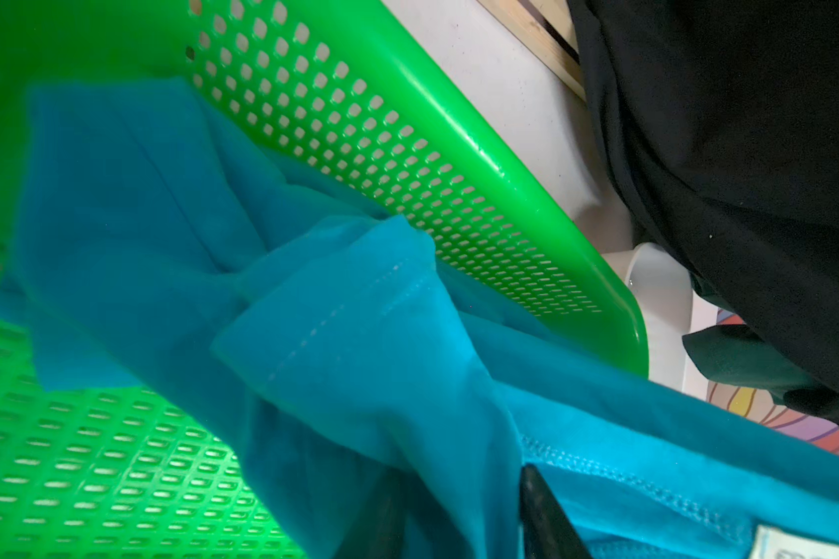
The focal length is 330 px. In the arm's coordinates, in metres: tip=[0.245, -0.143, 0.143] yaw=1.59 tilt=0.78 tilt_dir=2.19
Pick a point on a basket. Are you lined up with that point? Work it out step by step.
Basket: pixel (119, 506)
Going straight down, the gripper lands at: (457, 481)
Error right in the picture: about -0.085 m
Error up in the picture: about -0.040 m
Picture right, in the arm's axes = (cos(yaw), sin(yaw)) = (cos(1.59), sin(1.59)) = (-0.019, 1.000)
Picture up, in the arm's axes = (-sin(yaw), cos(yaw)) = (-1.000, -0.019)
Move = error right * picture right + error up * picture up = -0.085 * (-0.019, 1.000) + (-0.040) * (-1.000, -0.019) = (0.042, -0.084) m
New position = tip + move = (0.245, -0.143) + (0.042, -0.084) = (0.287, -0.227) m
Distance to move = sqrt(0.042^2 + (-0.084)^2) = 0.094 m
Lined up (within 0.02 m)? 0.094 >= 0.02, so no
